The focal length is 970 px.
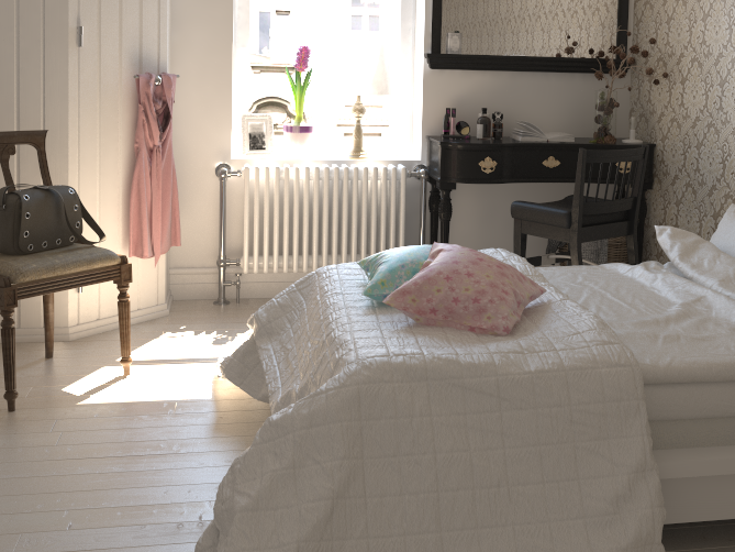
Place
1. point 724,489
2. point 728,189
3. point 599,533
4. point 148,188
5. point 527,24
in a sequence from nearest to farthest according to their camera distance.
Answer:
point 599,533 → point 724,489 → point 728,189 → point 148,188 → point 527,24

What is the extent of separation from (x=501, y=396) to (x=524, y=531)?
291 mm

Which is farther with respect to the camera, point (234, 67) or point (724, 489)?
point (234, 67)

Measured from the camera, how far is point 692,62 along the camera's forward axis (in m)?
4.27

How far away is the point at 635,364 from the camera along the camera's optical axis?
231 cm

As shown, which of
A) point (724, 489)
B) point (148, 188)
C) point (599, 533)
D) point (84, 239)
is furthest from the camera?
point (148, 188)

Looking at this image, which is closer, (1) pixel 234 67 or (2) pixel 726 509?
(2) pixel 726 509

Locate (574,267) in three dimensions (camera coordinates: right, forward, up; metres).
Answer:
(0.74, 3.46, 0.03)

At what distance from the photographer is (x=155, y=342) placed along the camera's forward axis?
4.21m

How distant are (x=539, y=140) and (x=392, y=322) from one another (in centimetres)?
233

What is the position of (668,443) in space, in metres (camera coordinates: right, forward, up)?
(0.73, 2.40, -0.41)

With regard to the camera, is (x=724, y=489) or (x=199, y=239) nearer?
(x=724, y=489)

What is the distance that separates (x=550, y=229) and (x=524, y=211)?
0.50 feet

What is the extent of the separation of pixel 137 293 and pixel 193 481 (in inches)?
69.0

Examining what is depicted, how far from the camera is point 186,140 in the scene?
187 inches

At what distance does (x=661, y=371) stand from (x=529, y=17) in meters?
2.90

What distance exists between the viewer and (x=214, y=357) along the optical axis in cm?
402

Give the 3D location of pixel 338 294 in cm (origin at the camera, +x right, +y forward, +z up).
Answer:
(-8, 297, -5)

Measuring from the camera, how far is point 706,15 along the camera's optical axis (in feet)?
13.5

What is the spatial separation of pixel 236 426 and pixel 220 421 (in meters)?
0.07

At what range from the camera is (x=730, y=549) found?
251 cm

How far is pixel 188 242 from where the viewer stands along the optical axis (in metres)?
4.86

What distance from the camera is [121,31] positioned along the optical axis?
4162 mm
